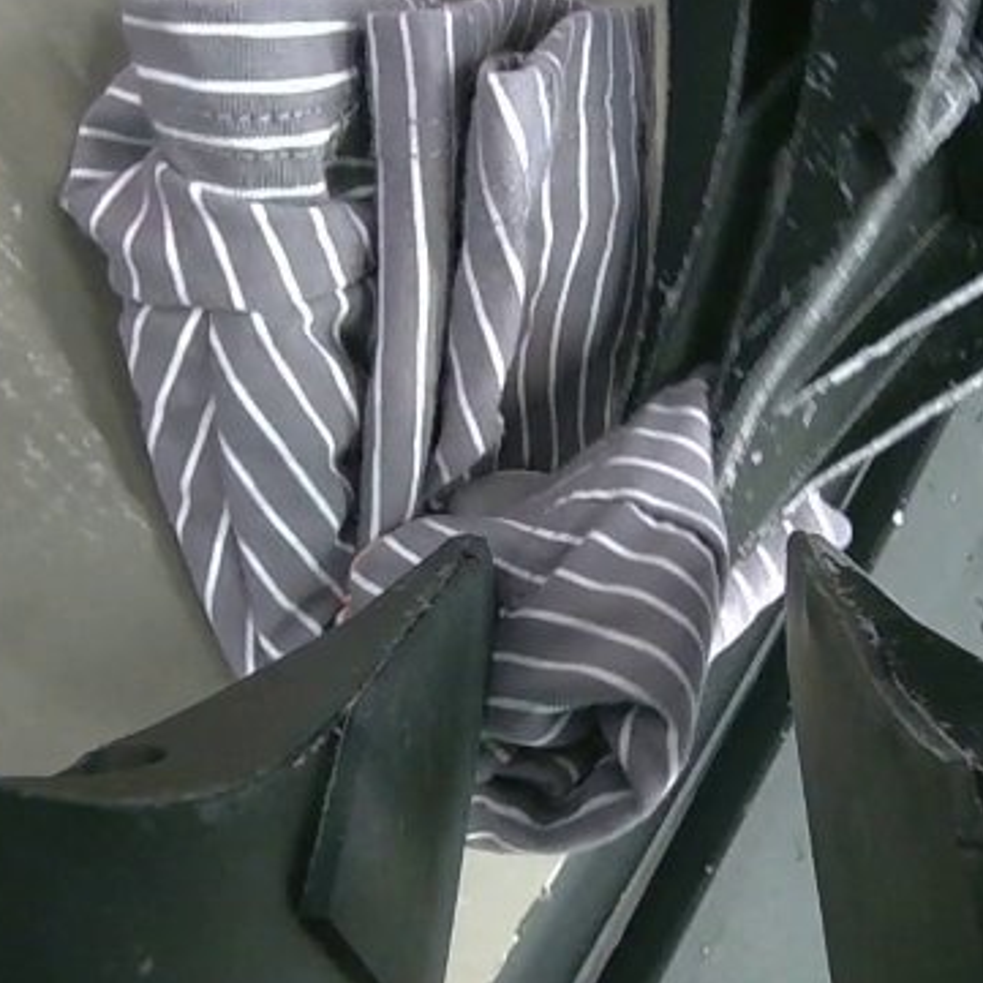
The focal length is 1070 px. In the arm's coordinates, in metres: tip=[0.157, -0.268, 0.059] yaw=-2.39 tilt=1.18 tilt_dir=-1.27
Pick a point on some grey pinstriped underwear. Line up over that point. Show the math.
Grey pinstriped underwear: pixel (360, 202)
Going straight down, the gripper lands at: (633, 560)
Error right in the picture ≈ -0.032 m
Error up in the picture ≈ 0.049 m
Picture right, in the arm's axes = (cos(yaw), sin(yaw)) = (cos(-2.39), sin(-2.39)) = (-0.731, -0.683)
Picture up, in the arm's axes = (-sin(yaw), cos(yaw)) = (0.683, -0.731)
Move = error right × picture right + error up × picture up = -0.032 × (-0.731, -0.683) + 0.049 × (0.683, -0.731) = (0.057, -0.014) m
New position = tip + move = (0.157, -0.268) + (0.057, -0.014) = (0.214, -0.282) m
Distance to move = √(0.057² + (-0.014)²) = 0.059 m
Lined up to begin with (within 0.02 m)? 0.059 ≥ 0.02, so no
